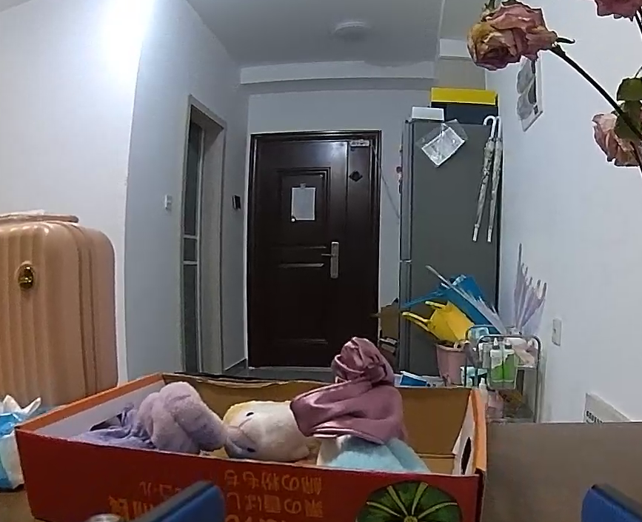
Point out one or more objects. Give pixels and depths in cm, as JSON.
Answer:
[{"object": "purple plush", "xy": [180, 417], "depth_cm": 39.3}, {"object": "cream plush", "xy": [262, 433], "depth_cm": 39.4}, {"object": "table", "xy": [570, 472], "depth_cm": 43.1}, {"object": "orange cardboard box", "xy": [255, 518], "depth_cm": 29.5}, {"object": "pink satin scrunchie", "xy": [354, 400], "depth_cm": 33.1}]

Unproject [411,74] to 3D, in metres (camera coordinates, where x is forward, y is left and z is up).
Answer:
(4.509, -0.718, 1.618)

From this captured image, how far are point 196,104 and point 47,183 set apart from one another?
4.185 feet

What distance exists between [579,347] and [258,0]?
10.073 feet

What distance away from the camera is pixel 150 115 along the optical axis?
9.986 ft

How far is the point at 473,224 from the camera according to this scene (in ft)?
9.89

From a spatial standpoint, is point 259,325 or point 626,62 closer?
point 626,62

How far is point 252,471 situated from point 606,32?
4.910 feet

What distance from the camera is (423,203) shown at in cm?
305.9

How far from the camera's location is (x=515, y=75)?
2595 millimetres

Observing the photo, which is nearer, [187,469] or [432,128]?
[187,469]

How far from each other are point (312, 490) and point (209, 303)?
396.0 cm

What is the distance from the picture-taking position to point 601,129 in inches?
21.73

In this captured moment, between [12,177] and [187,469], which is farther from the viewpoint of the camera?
[12,177]

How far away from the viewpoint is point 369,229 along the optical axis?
484.9 cm

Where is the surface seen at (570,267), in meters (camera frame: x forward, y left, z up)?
(1.671, -0.806, -0.004)

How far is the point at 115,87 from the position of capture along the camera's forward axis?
2823 mm

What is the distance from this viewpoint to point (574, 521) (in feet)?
1.09
